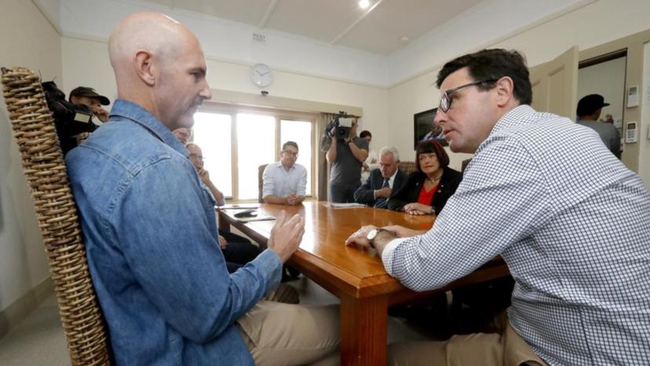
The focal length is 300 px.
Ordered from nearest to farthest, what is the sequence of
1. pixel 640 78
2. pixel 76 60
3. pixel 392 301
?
pixel 392 301, pixel 640 78, pixel 76 60

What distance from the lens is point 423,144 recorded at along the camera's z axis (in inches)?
87.2

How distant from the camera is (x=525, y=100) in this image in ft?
2.92

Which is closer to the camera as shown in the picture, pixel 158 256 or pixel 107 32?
pixel 158 256

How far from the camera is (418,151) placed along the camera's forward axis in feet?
7.38

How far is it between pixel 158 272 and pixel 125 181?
165 millimetres

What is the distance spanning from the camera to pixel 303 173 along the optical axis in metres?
3.15

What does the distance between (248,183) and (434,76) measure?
3198 millimetres

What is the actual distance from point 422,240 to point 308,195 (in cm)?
433

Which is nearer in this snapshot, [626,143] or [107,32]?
[626,143]

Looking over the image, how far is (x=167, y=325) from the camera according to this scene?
1.88 feet

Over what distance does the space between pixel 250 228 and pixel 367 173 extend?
3.12m

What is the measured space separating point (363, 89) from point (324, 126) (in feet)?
3.19

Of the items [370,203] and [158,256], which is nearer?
[158,256]

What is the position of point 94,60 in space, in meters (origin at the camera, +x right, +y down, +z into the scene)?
(-2.56, -1.36, 3.30)

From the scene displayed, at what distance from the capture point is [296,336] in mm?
746

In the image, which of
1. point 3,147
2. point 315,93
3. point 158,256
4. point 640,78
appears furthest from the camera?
point 315,93

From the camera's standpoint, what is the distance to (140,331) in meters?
0.56

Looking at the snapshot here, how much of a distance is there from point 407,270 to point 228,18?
4.23 metres

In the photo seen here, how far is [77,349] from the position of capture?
53cm

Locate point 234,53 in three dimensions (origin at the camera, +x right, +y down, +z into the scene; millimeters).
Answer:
(-1231, -1753, 4027)

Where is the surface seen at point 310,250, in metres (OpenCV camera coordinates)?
(-0.05, 0.21, 0.93)

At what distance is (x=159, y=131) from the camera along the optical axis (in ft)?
2.19
